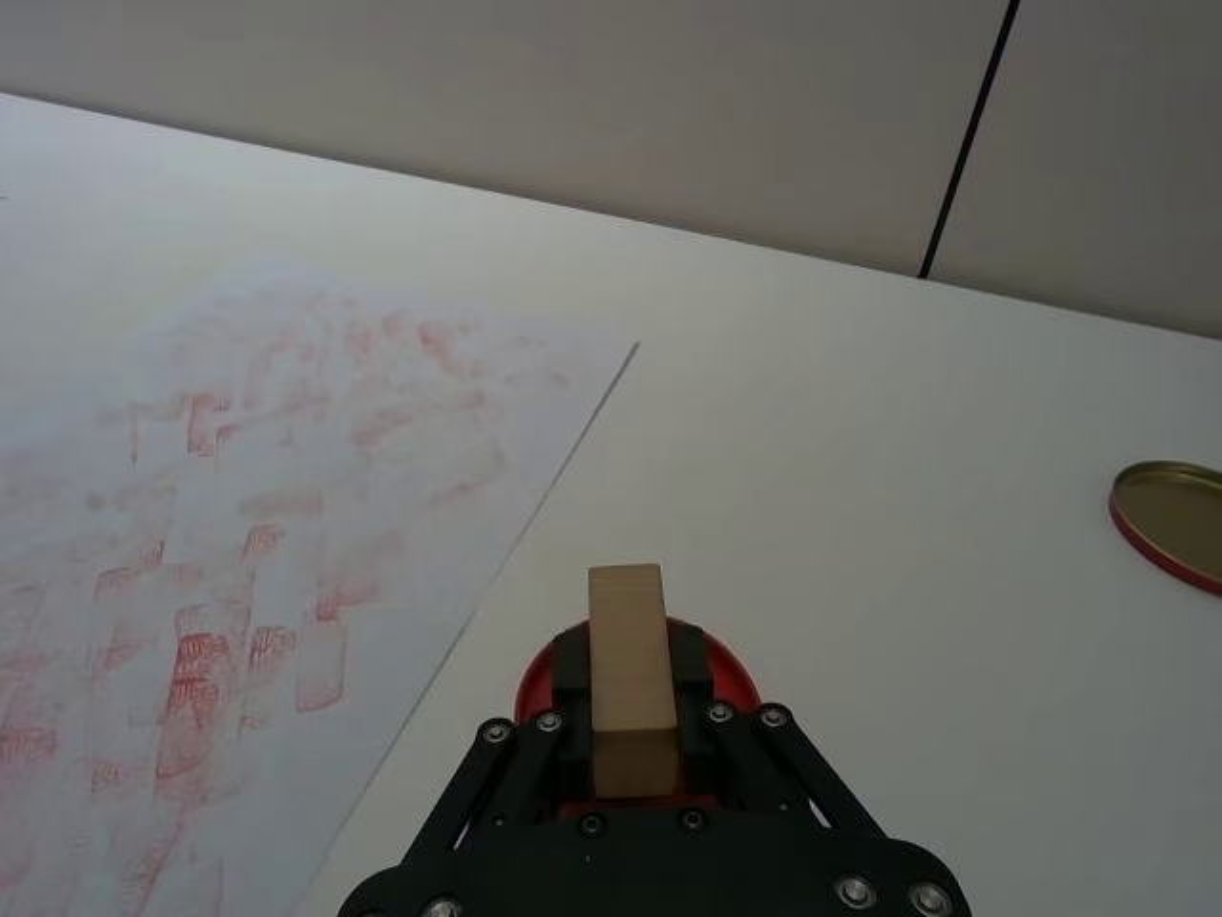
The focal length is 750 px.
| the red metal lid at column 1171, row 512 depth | 26.1 cm |
